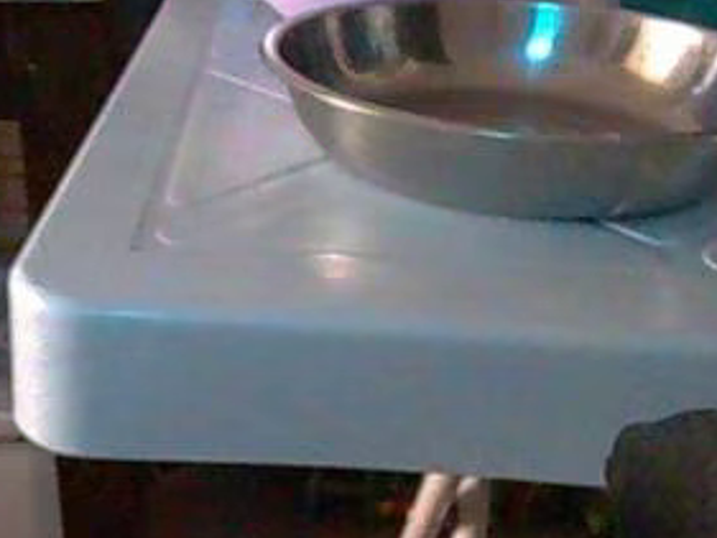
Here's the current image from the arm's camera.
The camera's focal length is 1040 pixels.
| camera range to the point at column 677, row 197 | 11 in |
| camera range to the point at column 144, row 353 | 9 in |
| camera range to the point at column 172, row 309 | 9 in |
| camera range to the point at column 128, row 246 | 10 in |
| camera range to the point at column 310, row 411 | 9 in |
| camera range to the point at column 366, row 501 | 49 in |
